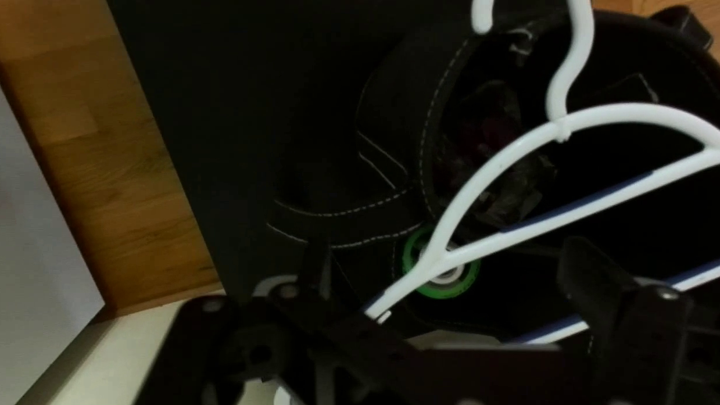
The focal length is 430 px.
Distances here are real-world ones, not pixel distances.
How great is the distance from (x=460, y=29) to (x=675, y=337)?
0.189 meters

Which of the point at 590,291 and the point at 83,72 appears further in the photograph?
the point at 83,72

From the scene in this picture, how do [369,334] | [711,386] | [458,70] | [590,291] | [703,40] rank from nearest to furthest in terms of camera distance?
1. [369,334]
2. [711,386]
3. [590,291]
4. [458,70]
5. [703,40]

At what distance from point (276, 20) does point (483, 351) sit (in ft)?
1.532

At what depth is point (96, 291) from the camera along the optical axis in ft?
3.079

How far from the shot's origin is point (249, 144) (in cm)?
51.9

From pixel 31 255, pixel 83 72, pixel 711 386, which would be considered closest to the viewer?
pixel 711 386

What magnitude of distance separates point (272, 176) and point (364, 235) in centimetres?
27.6

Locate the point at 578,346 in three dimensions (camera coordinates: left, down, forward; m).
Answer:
(-0.160, 0.105, 0.310)

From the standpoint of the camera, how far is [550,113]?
8.91 inches

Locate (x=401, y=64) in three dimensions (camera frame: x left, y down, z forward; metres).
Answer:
(-0.033, -0.108, 0.335)

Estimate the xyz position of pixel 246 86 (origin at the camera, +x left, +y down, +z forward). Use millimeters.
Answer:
(132, -135, 499)

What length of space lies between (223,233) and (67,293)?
52.3 centimetres

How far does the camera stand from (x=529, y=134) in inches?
8.98

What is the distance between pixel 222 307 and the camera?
0.106m

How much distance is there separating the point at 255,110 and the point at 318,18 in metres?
0.128

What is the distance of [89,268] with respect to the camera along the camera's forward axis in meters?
0.995

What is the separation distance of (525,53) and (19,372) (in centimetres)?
87.0

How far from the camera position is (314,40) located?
488 millimetres

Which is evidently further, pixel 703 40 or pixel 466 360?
pixel 703 40

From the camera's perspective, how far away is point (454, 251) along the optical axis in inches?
9.72

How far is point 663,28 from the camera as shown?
227mm

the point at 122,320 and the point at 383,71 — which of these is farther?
the point at 122,320
